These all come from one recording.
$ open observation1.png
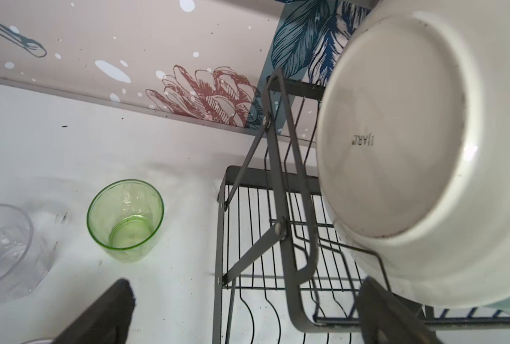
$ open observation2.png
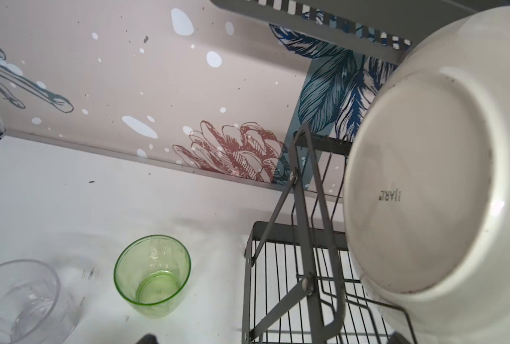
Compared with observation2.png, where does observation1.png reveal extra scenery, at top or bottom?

Bottom

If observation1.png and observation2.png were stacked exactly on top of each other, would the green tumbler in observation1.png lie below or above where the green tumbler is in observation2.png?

Above

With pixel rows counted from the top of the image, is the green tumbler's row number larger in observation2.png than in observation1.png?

Yes

